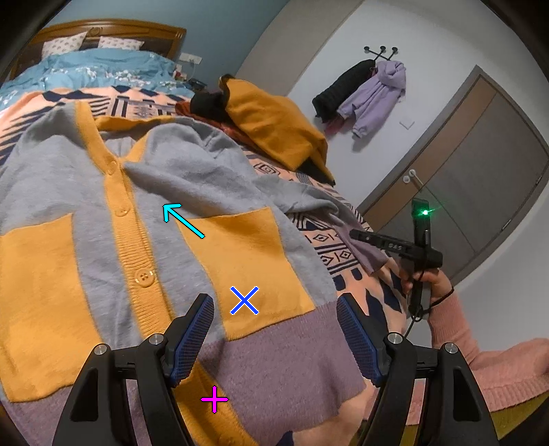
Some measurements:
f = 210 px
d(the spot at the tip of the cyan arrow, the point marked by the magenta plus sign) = 0.17 metres
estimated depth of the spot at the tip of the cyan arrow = 0.19 metres
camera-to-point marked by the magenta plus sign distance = 0.10 metres
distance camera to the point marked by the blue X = 0.17 metres
